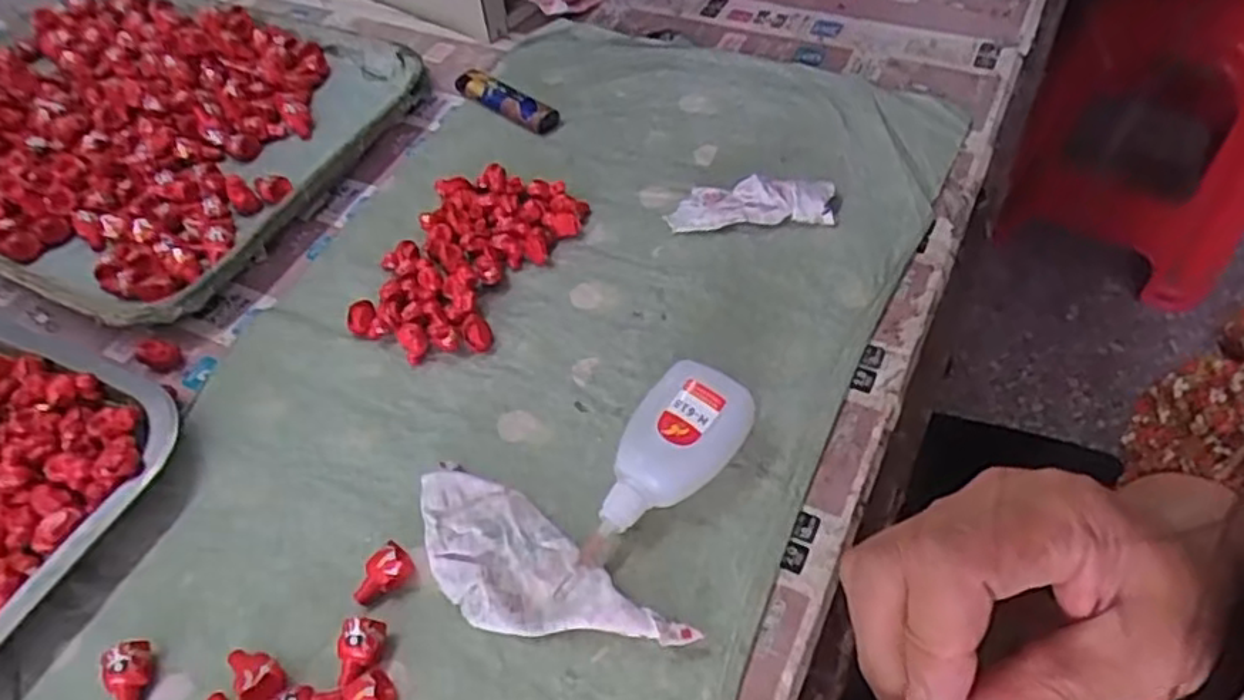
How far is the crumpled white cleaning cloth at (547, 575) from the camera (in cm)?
32.5
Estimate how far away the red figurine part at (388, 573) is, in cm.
33.1
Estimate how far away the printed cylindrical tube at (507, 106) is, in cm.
51.5
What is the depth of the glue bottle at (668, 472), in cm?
34.4
